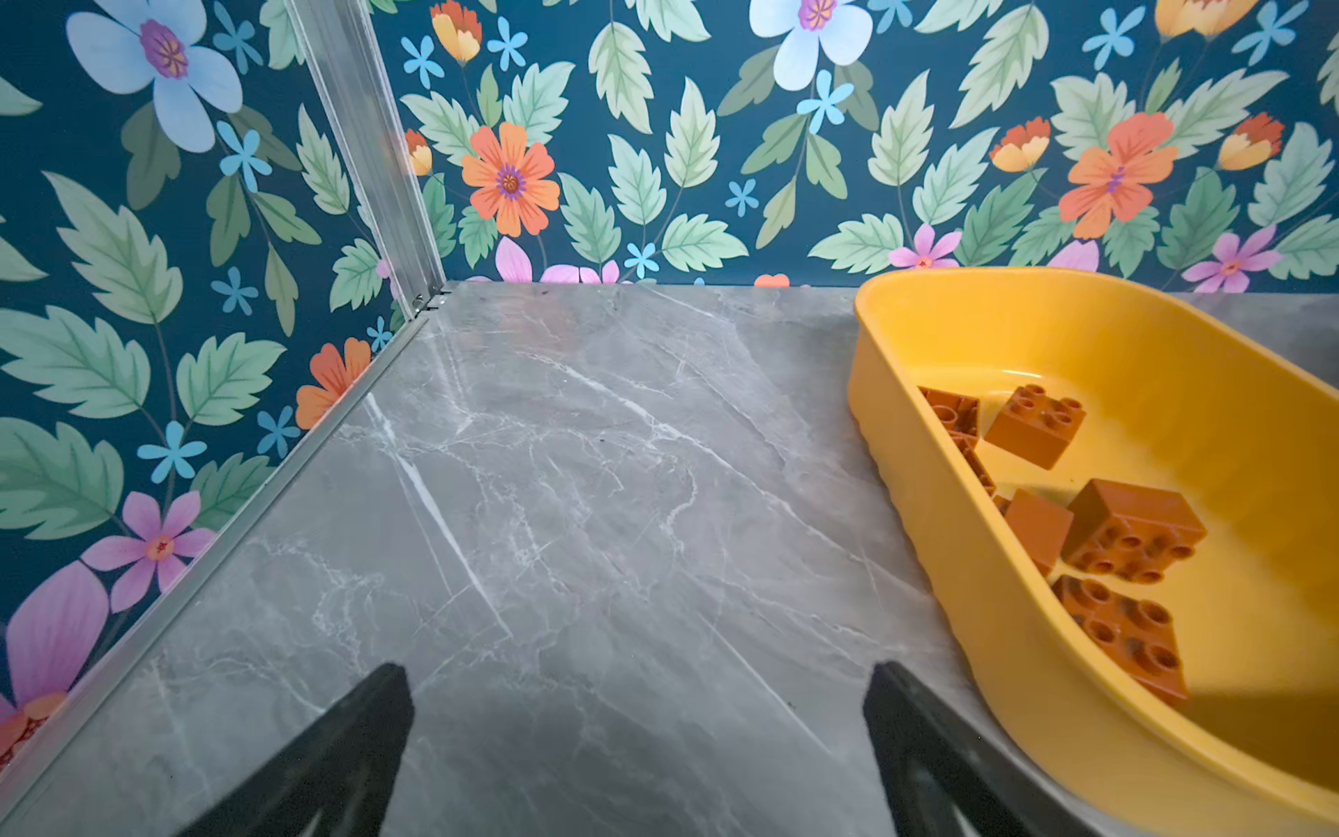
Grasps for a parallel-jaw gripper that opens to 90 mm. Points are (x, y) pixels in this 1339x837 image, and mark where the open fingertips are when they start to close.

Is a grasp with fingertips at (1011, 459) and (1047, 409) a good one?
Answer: Yes

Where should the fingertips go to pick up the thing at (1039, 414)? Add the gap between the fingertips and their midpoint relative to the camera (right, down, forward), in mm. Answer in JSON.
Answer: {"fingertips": [[951, 410], [1120, 460]], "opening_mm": 77, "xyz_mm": [211, 6, 255]}

